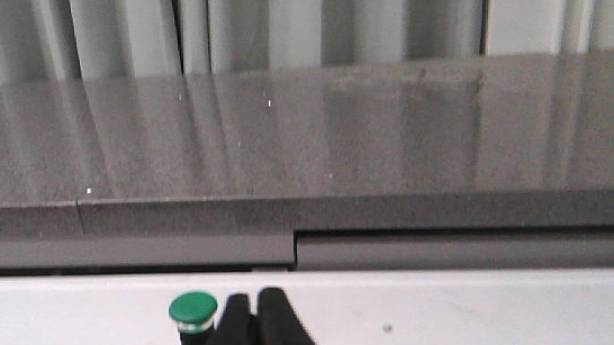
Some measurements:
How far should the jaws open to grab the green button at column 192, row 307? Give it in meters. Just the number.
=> 0.036
